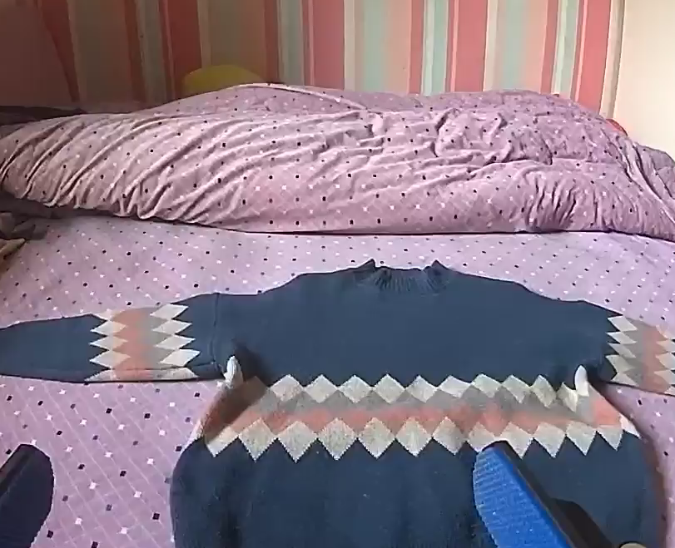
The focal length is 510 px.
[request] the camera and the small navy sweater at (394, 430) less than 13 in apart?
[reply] No.
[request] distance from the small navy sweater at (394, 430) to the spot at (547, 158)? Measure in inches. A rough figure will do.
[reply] 35
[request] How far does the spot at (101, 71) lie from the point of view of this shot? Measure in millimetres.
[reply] 1753
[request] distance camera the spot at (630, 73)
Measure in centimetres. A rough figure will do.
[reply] 164
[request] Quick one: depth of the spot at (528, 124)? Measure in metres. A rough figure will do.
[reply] 1.23
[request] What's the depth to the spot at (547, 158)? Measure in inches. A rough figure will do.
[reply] 46
